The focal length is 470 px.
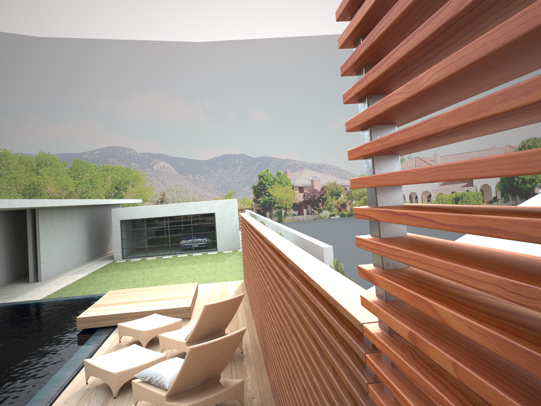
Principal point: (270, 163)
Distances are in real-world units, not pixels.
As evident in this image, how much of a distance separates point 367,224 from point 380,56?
43027mm

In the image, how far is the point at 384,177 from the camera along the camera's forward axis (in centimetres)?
110

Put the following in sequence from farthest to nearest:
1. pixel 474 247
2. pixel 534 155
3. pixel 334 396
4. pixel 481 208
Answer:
pixel 334 396
pixel 474 247
pixel 481 208
pixel 534 155

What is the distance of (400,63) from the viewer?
3.24 ft

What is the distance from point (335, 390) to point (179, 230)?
24.4 metres

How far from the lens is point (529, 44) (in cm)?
61

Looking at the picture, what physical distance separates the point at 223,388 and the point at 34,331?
18.3 feet

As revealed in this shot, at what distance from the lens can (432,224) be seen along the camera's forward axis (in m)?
0.86

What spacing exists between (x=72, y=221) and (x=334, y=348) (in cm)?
2367

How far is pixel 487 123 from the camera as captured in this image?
74 centimetres

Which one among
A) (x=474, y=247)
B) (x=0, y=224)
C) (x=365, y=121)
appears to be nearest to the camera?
(x=474, y=247)

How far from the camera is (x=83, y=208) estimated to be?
25319 mm

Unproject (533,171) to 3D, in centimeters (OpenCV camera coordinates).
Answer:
(32, 1, 57)

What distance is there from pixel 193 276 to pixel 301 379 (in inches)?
597

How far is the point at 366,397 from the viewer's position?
4.80 feet

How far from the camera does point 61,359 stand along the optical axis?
682 cm

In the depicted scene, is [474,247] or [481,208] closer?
[481,208]

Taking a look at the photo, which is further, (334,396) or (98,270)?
(98,270)

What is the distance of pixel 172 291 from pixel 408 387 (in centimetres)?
953

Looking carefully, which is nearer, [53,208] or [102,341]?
[102,341]

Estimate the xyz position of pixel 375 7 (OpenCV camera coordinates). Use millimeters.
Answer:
(252, -374, 1121)

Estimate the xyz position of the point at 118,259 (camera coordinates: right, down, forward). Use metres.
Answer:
(-8.16, 5.15, 25.07)

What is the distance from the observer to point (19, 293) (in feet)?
54.2
